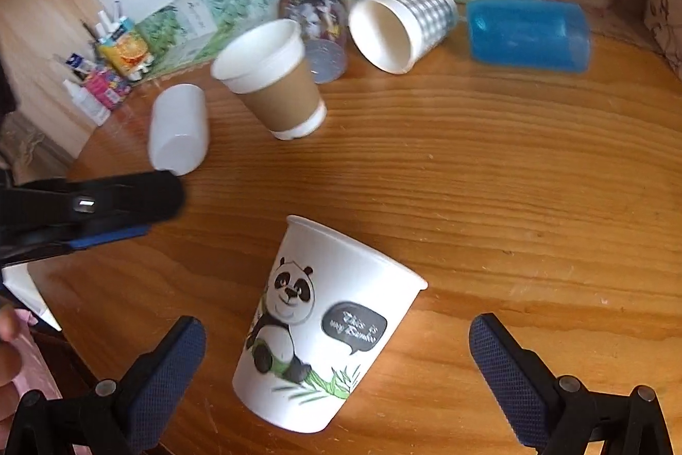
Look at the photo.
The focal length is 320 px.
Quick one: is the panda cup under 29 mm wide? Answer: no
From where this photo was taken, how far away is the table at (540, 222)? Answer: around 161 mm
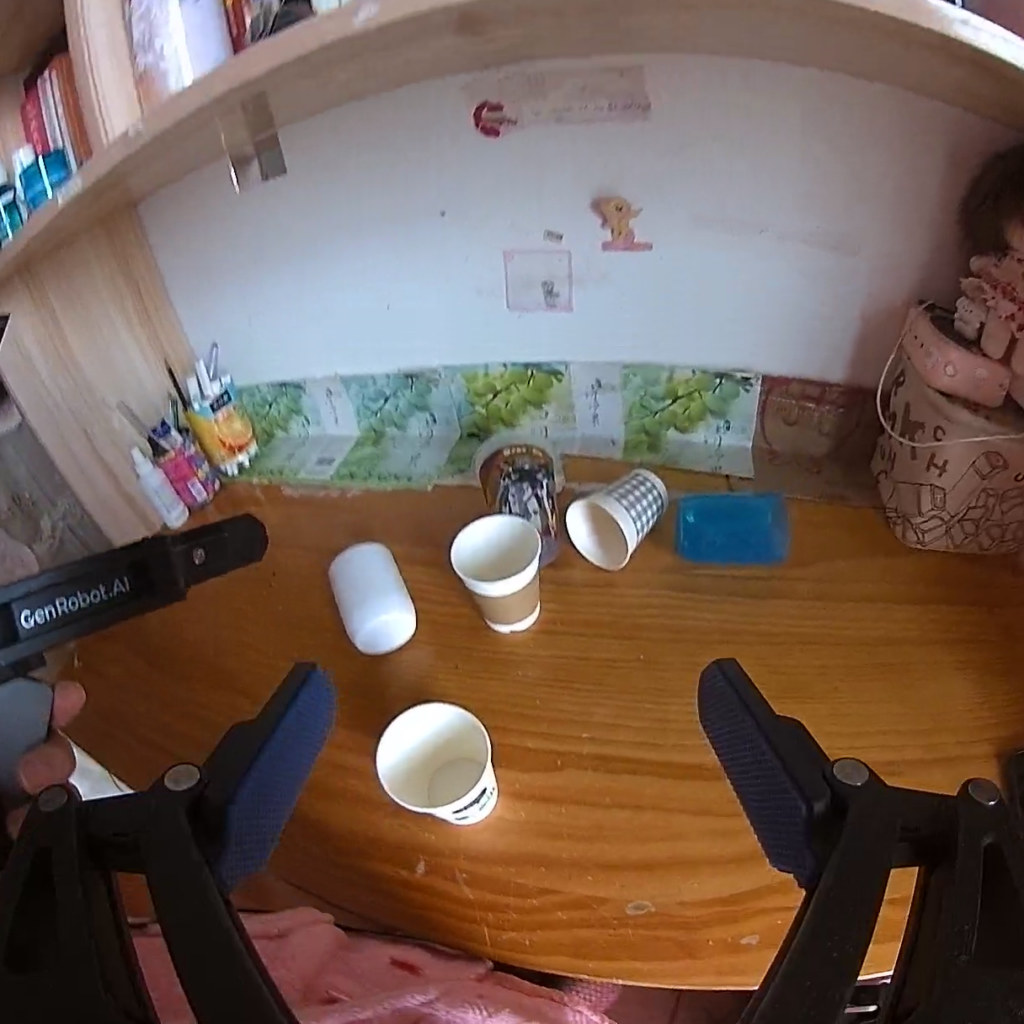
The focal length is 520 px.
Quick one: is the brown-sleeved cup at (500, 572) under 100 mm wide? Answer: yes
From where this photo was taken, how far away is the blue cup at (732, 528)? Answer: around 432 mm
